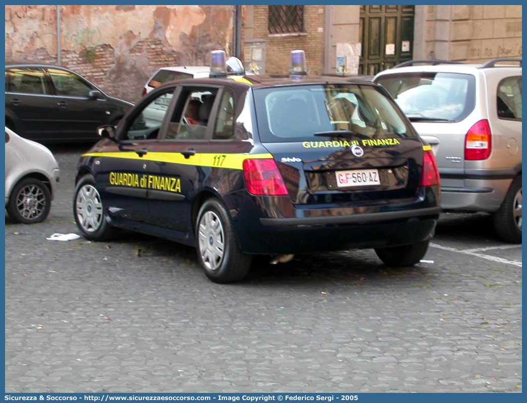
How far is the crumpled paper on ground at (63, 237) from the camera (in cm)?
890.6
